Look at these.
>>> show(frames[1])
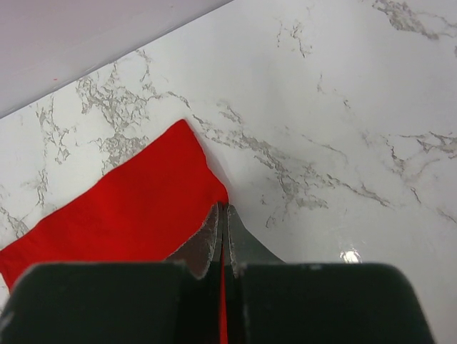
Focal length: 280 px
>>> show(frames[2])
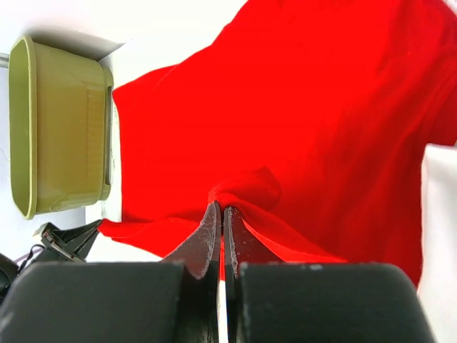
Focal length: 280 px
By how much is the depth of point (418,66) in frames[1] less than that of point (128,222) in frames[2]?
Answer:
46.5cm
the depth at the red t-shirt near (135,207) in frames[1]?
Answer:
around 16.8cm
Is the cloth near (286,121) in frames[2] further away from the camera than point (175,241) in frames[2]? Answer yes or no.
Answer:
no
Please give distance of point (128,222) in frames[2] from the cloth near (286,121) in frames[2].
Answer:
around 43.1cm
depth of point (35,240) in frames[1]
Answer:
around 18.6cm
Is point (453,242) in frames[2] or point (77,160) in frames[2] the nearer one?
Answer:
point (453,242) in frames[2]
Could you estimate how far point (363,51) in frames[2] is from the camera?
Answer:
around 24.9cm
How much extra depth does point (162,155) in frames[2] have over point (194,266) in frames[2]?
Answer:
around 42.2cm
